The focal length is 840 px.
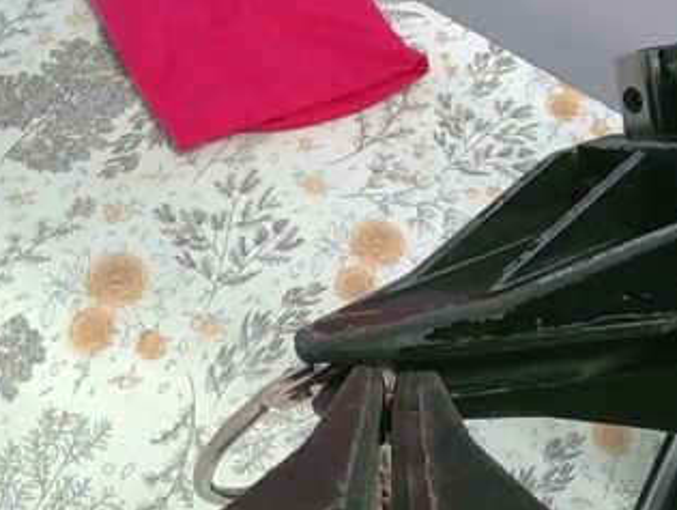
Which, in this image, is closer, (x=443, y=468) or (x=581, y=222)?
(x=443, y=468)

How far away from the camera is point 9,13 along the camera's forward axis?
2.249 ft

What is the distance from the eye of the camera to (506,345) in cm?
14.7

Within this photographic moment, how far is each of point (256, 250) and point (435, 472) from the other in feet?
1.66

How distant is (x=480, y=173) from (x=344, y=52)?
0.489 feet

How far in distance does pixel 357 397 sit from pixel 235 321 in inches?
17.46

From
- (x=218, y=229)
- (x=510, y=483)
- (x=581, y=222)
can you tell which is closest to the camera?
(x=510, y=483)

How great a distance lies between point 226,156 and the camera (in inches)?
25.02

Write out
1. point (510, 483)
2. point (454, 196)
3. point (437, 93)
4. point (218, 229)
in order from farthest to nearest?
point (437, 93), point (454, 196), point (218, 229), point (510, 483)

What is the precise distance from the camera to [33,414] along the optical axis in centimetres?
51.3

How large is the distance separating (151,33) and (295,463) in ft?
2.04

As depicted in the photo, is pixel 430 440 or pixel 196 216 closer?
pixel 430 440

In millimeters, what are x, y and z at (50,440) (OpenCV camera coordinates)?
(-170, 110, 506)

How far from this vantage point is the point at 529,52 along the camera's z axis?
0.78 metres

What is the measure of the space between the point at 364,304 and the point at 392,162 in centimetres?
48.9

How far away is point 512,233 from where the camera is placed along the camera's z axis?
0.594 feet

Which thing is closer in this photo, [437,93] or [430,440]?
[430,440]

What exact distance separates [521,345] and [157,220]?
0.48 m

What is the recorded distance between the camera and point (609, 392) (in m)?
0.14

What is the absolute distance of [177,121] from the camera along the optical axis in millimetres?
633

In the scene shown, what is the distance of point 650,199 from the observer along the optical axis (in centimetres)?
16.6

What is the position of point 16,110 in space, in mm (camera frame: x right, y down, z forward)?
(-235, -105, 634)

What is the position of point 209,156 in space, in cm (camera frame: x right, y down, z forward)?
(-9.5, -7.3, 63.3)
